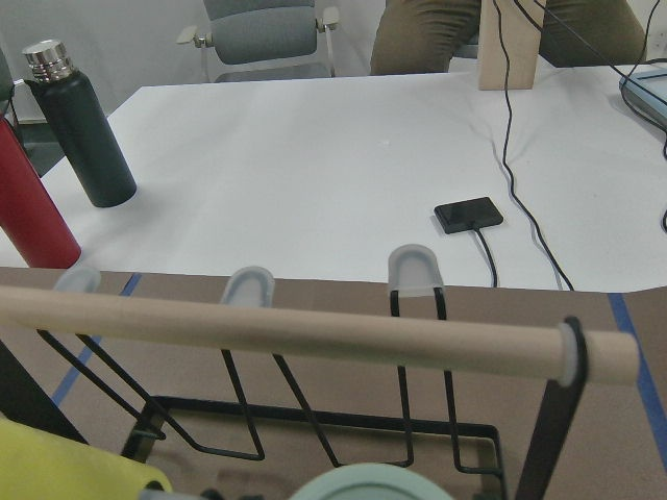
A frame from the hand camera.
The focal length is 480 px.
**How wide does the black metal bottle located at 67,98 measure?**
0.068m.

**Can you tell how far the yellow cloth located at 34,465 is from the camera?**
0.154m.

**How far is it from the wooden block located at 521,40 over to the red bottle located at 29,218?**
0.787m.

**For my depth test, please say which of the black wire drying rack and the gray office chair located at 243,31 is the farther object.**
The gray office chair.

